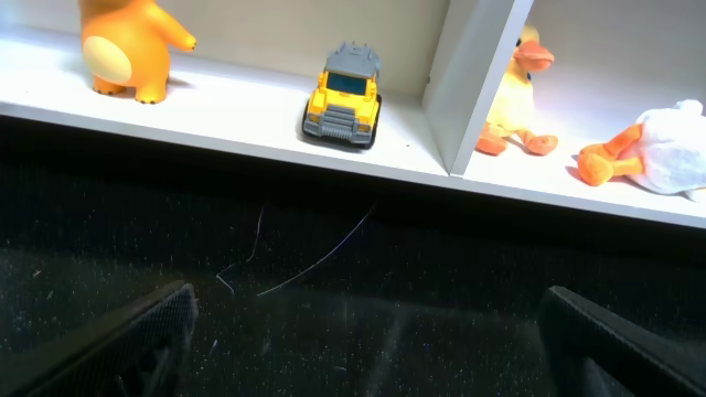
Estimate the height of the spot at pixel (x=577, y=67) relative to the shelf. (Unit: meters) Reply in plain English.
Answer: Measured up from the shelf, the spot at pixel (x=577, y=67) is at 0.075m.
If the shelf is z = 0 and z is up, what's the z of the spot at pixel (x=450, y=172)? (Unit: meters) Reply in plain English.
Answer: Relative to the shelf, the height of the spot at pixel (x=450, y=172) is 0.000m.
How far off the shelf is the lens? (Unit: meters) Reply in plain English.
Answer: The camera is 0.145m above the shelf.
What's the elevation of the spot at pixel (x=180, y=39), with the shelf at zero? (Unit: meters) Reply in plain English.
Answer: Measured up from the shelf, the spot at pixel (x=180, y=39) is at 0.054m.
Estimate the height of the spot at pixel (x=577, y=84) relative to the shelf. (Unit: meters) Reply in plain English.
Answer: Relative to the shelf, the height of the spot at pixel (x=577, y=84) is 0.058m.
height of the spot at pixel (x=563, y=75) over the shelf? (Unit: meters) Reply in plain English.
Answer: The spot at pixel (x=563, y=75) is 0.064m above the shelf.
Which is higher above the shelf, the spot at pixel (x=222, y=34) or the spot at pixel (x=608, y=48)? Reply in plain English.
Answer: Of the spot at pixel (x=222, y=34) and the spot at pixel (x=608, y=48), the spot at pixel (x=608, y=48) is higher.
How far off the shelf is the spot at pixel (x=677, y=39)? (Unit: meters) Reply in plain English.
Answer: The spot at pixel (x=677, y=39) is 0.117m above the shelf.
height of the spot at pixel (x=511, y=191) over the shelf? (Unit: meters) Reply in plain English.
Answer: Relative to the shelf, the height of the spot at pixel (x=511, y=191) is 0.000m.
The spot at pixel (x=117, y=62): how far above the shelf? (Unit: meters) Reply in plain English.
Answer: Measured up from the shelf, the spot at pixel (x=117, y=62) is at 0.036m.
